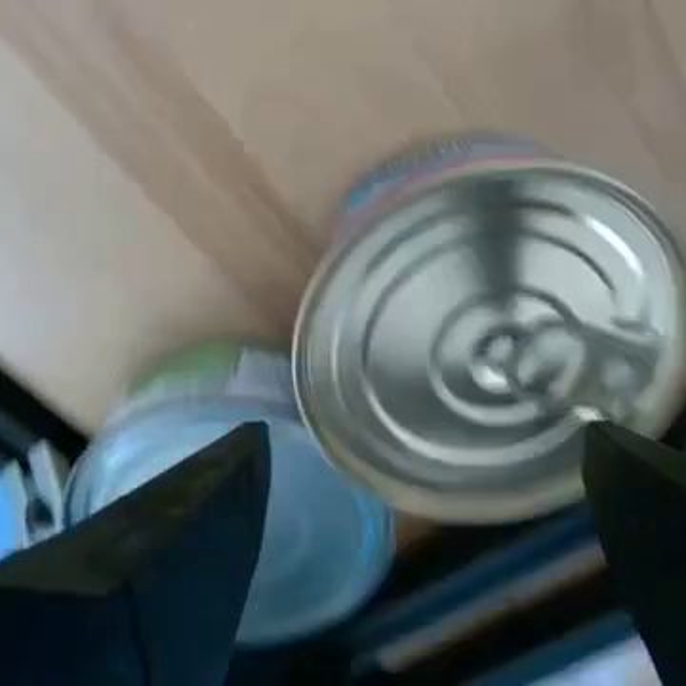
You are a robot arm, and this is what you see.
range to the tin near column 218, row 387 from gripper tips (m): 0.086
